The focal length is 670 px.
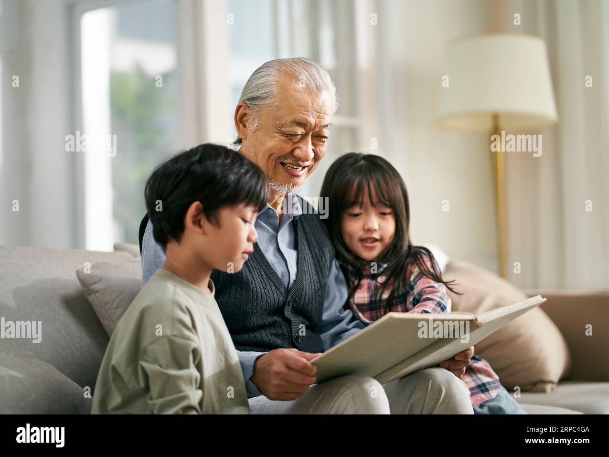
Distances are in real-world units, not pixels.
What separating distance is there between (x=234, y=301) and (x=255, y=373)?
213mm

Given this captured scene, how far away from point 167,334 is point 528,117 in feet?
8.65

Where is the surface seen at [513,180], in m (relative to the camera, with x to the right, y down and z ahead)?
(1.11, -0.25, 3.58)

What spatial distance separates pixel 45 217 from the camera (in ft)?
9.22

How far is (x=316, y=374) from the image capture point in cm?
108

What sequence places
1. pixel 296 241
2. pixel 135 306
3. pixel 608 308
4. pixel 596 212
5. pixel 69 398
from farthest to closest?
pixel 596 212 > pixel 608 308 > pixel 296 241 > pixel 69 398 > pixel 135 306

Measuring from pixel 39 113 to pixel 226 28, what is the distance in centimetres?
85

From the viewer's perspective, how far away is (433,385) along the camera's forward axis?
1242 millimetres

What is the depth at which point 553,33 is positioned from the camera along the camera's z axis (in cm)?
342

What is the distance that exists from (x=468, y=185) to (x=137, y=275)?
2.56 metres

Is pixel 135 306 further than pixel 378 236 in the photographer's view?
No

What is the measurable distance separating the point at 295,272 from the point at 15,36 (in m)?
1.91

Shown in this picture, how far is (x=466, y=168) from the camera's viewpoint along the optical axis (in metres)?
3.72

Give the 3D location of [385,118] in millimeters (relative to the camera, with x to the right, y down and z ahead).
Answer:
(421, -570, 3489)

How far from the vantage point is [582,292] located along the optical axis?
222 cm

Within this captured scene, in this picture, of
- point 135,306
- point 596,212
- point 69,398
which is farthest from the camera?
point 596,212

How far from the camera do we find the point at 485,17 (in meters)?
3.74

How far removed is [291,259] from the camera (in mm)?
1462

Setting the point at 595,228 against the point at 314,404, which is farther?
the point at 595,228

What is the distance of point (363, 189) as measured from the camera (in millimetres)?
1588

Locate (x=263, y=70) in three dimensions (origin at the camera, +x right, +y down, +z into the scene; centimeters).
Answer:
(-9, -34, 144)

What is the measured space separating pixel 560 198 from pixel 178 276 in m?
2.80

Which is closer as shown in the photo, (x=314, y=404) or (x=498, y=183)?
(x=314, y=404)
